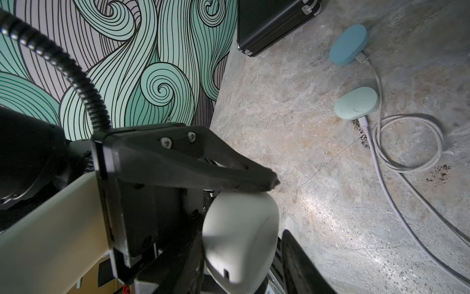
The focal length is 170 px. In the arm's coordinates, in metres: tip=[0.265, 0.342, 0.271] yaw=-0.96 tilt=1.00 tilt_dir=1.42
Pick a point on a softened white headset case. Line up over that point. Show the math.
Softened white headset case: at (239, 229)
Going straight down, the gripper lands at: (364, 197)
Offset right in the image ≈ 0.014 m, after correcting for the viewing angle (in raw pixels, the point is left of the landing spot)
Offset up in the image ≈ 0.011 m, after correcting for the viewing angle (in raw pixels, the point is below the landing spot)
Image right, in the arm's axes = (cos(yaw), sin(yaw)) = (cos(-0.96), sin(-0.96)) = (0.574, -0.819)
Image up, in the arm's axes = (-sin(yaw), cos(yaw)) = (0.819, 0.574)
Move = offset right * image right + offset up * image up = 0.014 * (0.574, -0.819) + 0.011 * (0.819, 0.574) = (0.017, -0.005) m
Target = tip + move = (0.265, 0.342) + (0.017, -0.005) = (0.282, 0.337) m
Length of the move = sqrt(0.017^2 + (-0.005)^2) = 0.018 m
Already lined up (within 0.02 m)? 0.018 < 0.02, so yes
